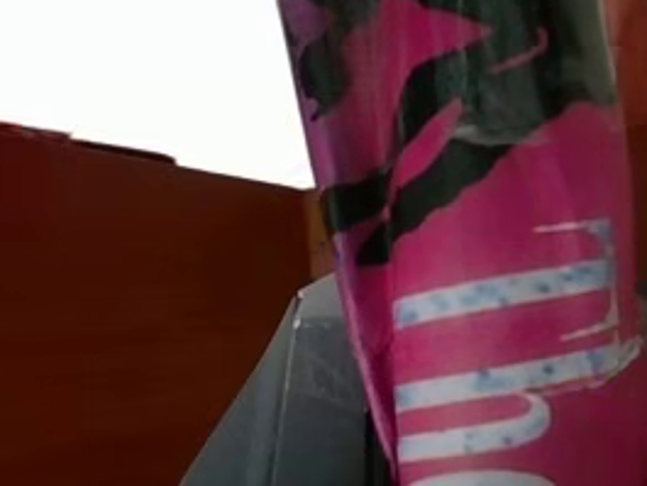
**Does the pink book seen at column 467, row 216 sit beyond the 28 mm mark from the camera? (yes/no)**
yes

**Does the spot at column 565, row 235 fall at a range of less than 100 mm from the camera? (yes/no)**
yes

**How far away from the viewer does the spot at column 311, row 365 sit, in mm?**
about 73 mm

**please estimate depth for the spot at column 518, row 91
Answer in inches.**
about 2 in

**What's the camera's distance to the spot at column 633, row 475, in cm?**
about 6 cm

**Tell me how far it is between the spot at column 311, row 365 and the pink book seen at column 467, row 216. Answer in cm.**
about 2 cm

